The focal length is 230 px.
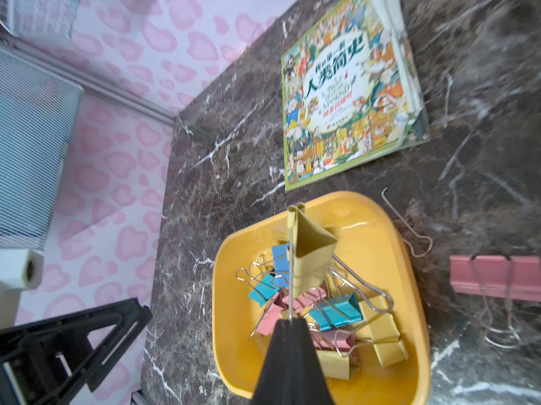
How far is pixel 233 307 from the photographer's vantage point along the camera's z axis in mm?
309

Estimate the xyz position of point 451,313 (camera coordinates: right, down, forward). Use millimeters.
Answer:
(149, 85, 175)

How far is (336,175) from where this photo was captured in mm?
279

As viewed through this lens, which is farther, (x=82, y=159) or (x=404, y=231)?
(x=82, y=159)

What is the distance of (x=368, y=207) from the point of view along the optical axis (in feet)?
0.58

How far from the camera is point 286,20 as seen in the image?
413 millimetres

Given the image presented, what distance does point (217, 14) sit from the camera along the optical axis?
18.44 inches

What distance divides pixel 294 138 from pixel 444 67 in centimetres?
18.9

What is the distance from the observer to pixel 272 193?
36.0cm

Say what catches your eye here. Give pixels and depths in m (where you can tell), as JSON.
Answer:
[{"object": "yellow clip", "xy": [310, 253]}, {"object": "storage box", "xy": [373, 242], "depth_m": 0.228}]

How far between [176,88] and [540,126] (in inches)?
28.95

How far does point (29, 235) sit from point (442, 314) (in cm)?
64.3

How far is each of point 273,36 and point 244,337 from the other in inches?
19.01

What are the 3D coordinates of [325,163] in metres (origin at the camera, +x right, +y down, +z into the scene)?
(0.071, -0.046, 0.286)

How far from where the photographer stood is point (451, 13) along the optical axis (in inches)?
8.41

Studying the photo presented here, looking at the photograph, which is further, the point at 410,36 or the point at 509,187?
the point at 410,36

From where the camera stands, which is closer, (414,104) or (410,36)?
(414,104)

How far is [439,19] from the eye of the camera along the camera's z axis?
221 millimetres
